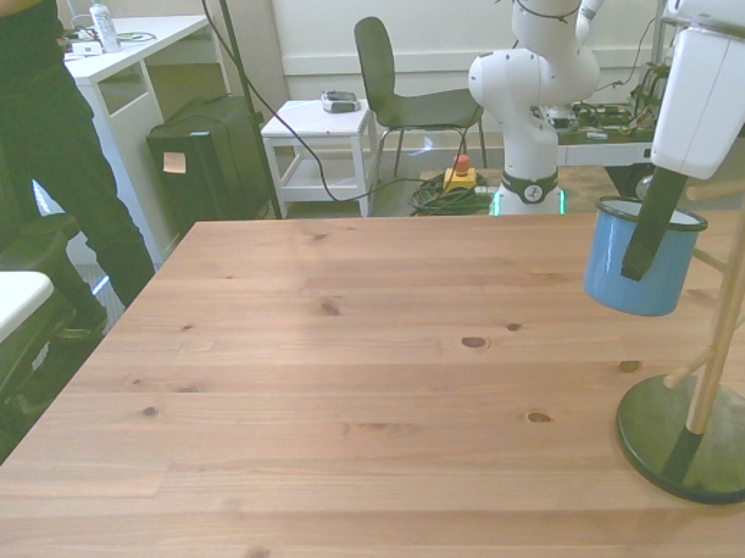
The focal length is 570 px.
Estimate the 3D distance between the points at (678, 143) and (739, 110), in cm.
3.3
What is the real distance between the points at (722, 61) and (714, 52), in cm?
0.6
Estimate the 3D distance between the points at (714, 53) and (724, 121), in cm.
3.5
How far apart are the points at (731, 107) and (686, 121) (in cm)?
2.2
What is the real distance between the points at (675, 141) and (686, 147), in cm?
0.7
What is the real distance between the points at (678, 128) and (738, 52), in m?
0.05
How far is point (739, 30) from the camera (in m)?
0.30
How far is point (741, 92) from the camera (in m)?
0.29
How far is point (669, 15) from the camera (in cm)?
35.8
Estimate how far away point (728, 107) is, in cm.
29.7
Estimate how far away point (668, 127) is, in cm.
30.9
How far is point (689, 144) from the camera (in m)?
0.31
